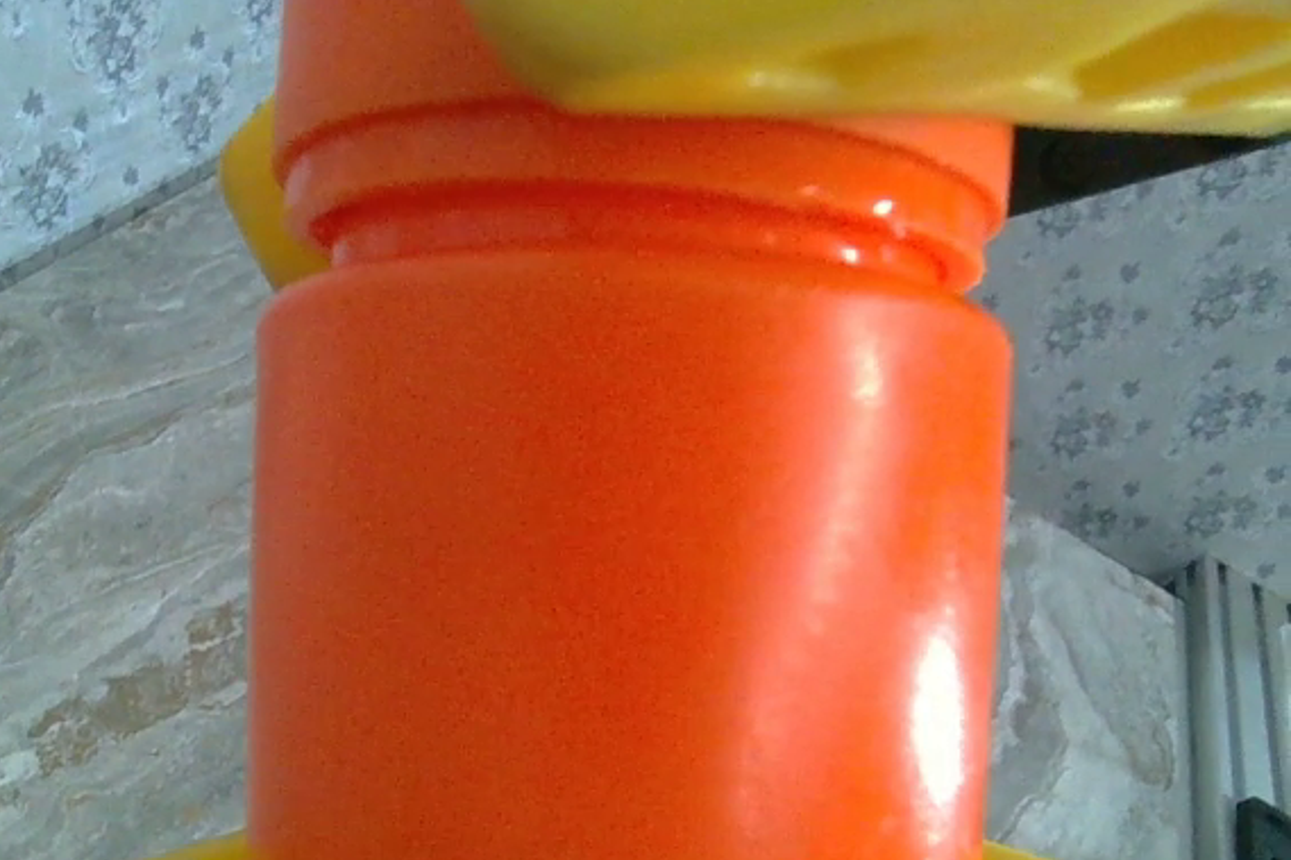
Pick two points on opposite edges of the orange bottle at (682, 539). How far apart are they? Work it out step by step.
Actual size ≈ 4.8 cm
Endpoints: (257, 528), (997, 548)
Size in the image = √((997 − 257)² + (548 − 528)²) = 740 px
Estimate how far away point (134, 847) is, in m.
0.33
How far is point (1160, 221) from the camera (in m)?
0.55
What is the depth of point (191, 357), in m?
0.47
